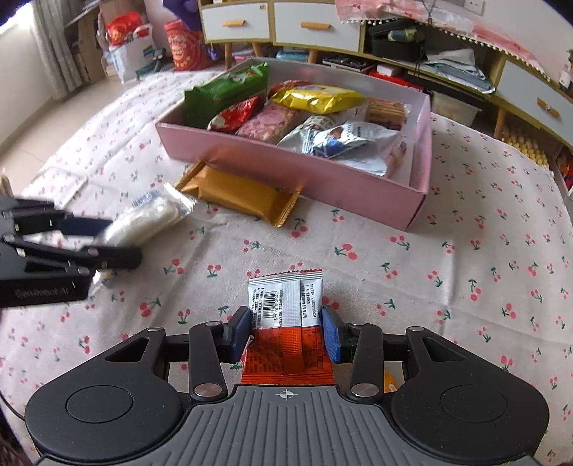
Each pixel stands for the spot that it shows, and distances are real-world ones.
The point at (283, 29) and the point at (383, 267) are 112.5 centimeters apart.
The point at (131, 77) is farther from the camera than the point at (383, 267) by 112.1 centimeters.
The 3D distance between the point at (441, 100) and the point at (415, 276) comes to 101.7 centimeters.
Looking at the point at (131, 231) and the point at (441, 100), the one further back is the point at (441, 100).
The point at (202, 40) is at a depth of 109.7 centimeters.
The z-distance from the camera to the point at (415, 276) is 18.2 centimeters.
The direct distance between the point at (131, 231) and the point at (202, 40) works out to 149.4 centimeters.
The photo places the point at (283, 29) at a depth of 83.8 centimeters.
